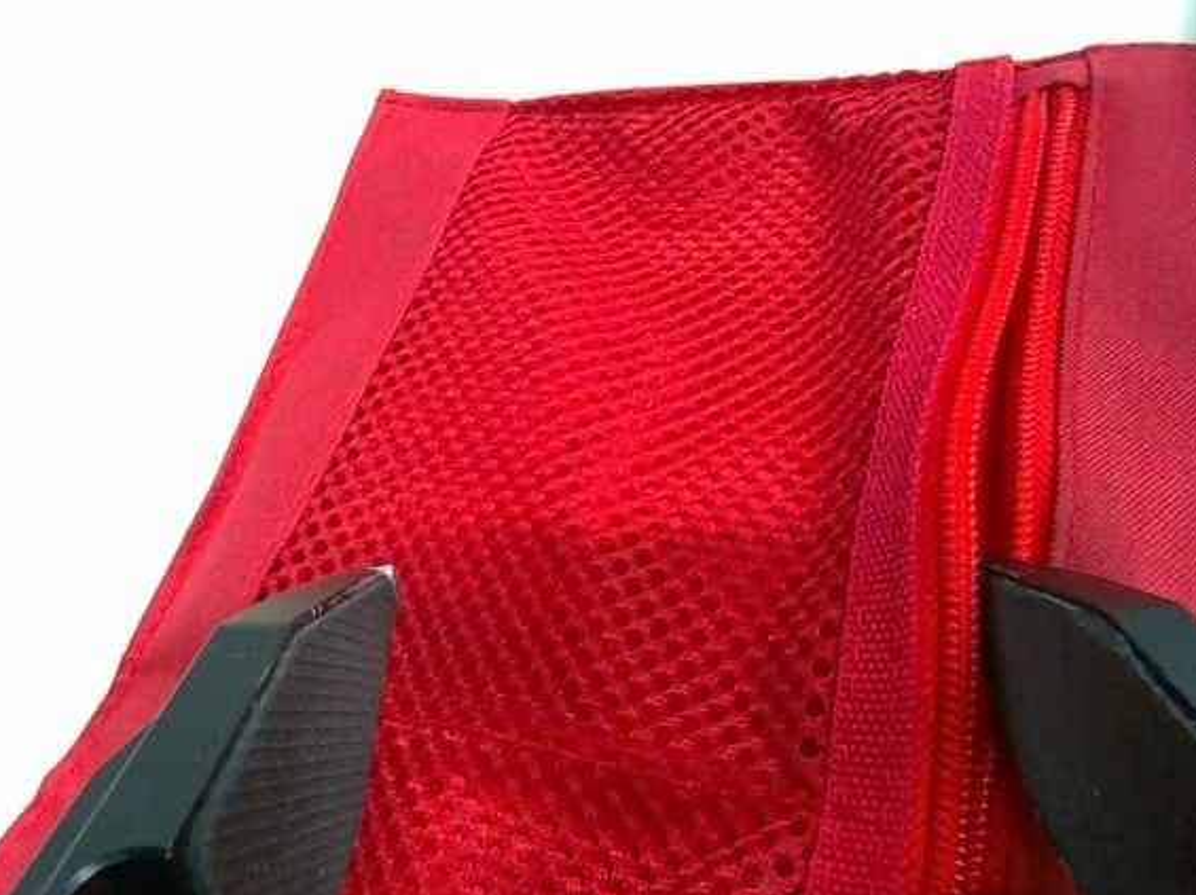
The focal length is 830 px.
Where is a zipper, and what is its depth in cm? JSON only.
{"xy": [987, 496], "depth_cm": 9.7}
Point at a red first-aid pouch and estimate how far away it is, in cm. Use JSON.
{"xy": [686, 386], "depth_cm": 12.2}
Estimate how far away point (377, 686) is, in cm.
9.4
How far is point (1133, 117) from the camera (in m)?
0.115
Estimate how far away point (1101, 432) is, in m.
0.098
